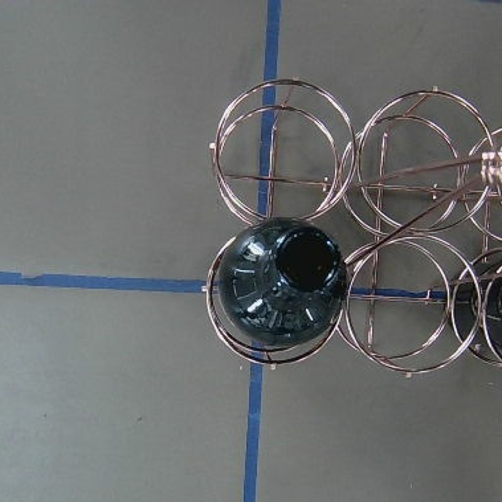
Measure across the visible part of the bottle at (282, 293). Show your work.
Actual size ≈ 6.7 cm
Edge pixels: (282, 219), (282, 345)
Size in pixels = 345 − 219 = 126 px
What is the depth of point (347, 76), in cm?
48.1
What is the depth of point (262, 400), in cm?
49.8
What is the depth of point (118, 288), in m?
0.49
